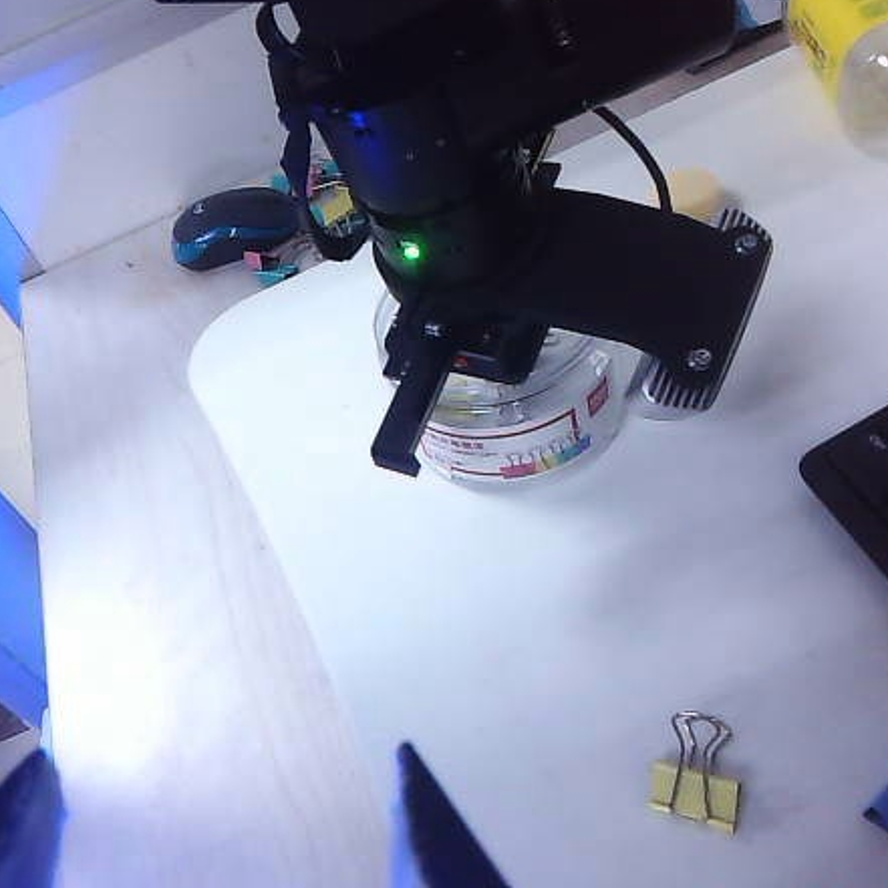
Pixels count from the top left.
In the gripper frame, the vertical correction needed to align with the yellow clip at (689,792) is 179 mm down.
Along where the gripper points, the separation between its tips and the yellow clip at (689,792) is 127 mm.
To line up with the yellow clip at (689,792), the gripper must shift right.
